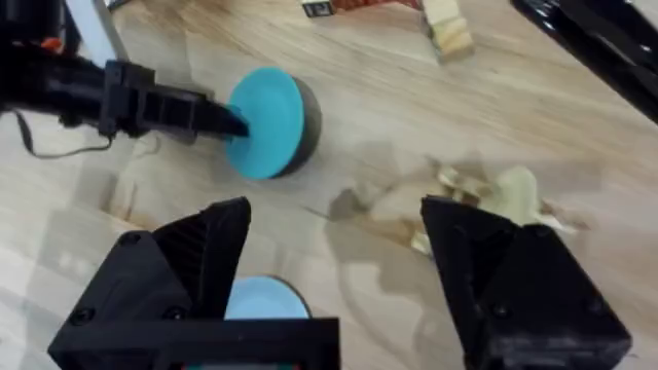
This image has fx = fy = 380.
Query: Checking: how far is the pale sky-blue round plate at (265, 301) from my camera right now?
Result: It's roughly 39.3 centimeters from the lens.
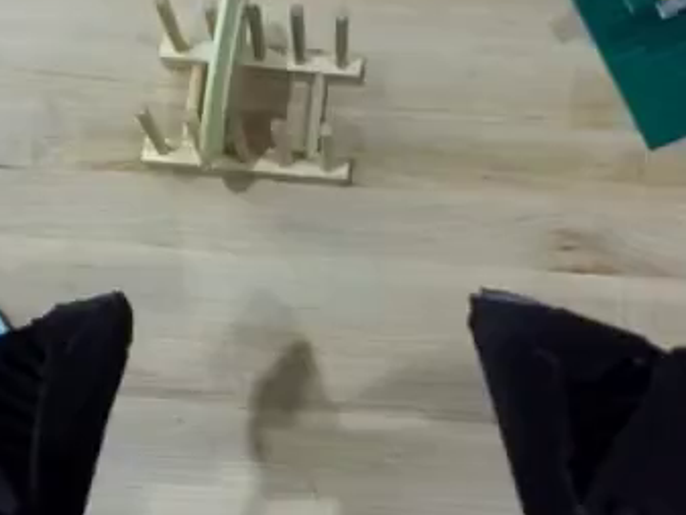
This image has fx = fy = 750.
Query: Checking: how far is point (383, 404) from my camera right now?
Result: It's roughly 43.0 centimeters from the lens.
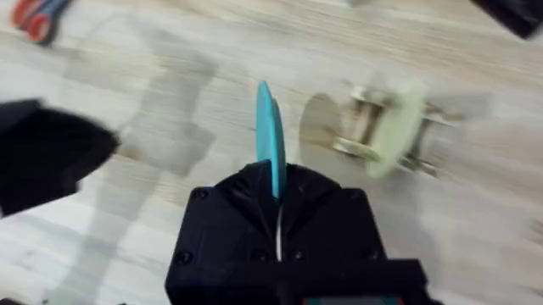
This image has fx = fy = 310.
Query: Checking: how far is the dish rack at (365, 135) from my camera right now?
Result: It's roughly 39.0 centimeters from the lens.
